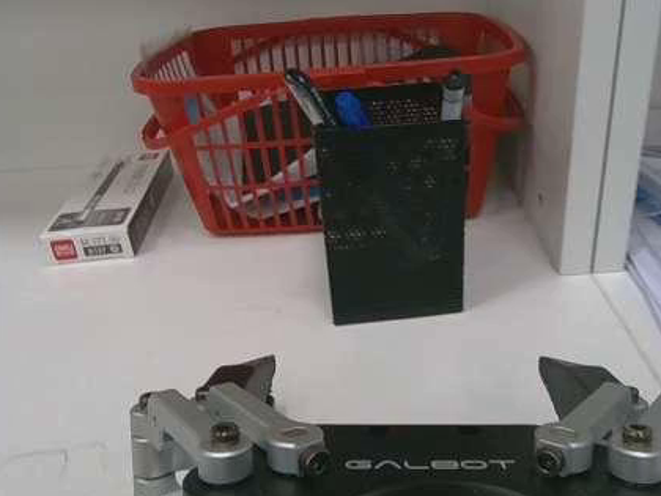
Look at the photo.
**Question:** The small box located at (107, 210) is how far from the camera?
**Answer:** I'd say 44.1 centimetres.

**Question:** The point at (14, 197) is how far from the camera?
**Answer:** I'd say 53.8 centimetres.

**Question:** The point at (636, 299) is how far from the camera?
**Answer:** I'd say 32.7 centimetres.

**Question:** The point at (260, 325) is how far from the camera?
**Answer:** I'd say 34.5 centimetres.

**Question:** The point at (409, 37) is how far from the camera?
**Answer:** I'd say 50.9 centimetres.

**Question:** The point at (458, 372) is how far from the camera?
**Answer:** I'd say 29.4 centimetres.

